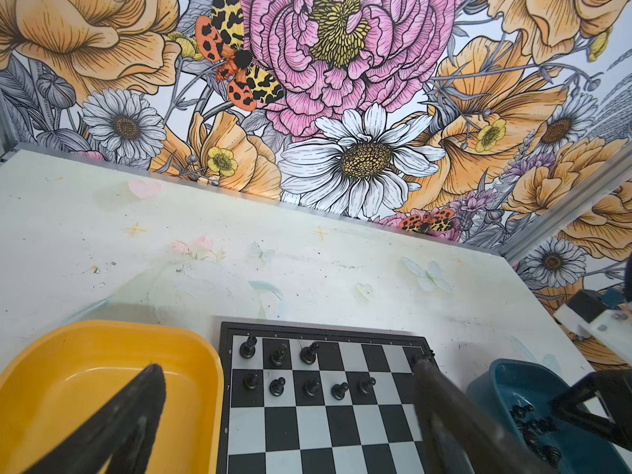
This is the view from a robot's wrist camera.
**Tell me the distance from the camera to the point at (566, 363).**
59.7 cm

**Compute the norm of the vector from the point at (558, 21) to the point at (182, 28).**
58.5 cm

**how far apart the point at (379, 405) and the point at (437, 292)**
30.4 cm

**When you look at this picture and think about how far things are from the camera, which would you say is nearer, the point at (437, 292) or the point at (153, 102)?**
the point at (153, 102)

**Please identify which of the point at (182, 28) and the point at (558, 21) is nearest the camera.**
the point at (182, 28)

